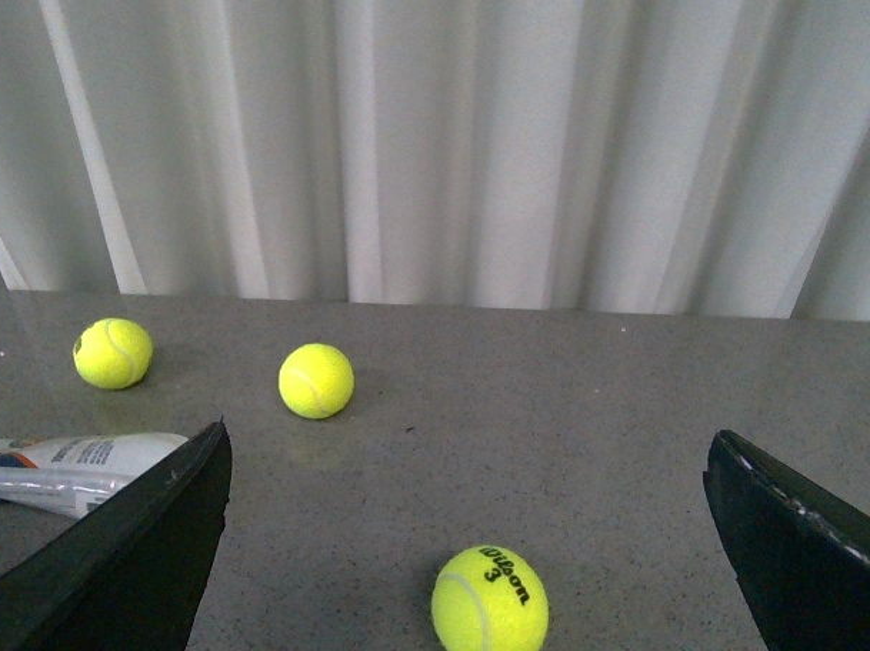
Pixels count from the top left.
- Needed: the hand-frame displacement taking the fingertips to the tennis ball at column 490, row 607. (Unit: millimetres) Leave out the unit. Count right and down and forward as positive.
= 34, 222, 111
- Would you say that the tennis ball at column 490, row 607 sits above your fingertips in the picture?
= no
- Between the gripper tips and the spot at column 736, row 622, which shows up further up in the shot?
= the gripper tips
